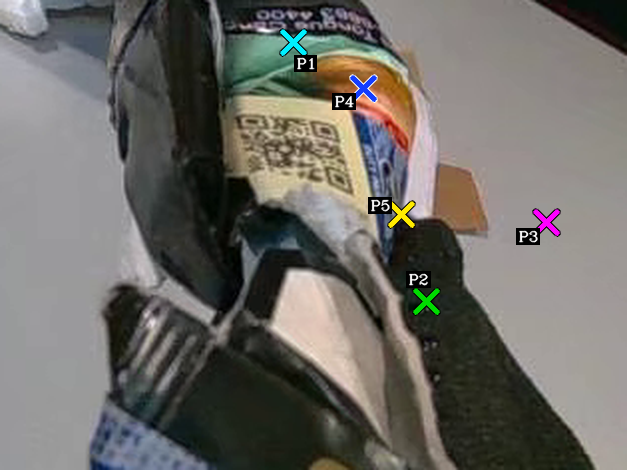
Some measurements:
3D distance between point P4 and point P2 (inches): 1
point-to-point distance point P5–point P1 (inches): 1
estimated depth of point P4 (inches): 3
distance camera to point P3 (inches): 14
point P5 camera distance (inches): 3
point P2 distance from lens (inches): 3
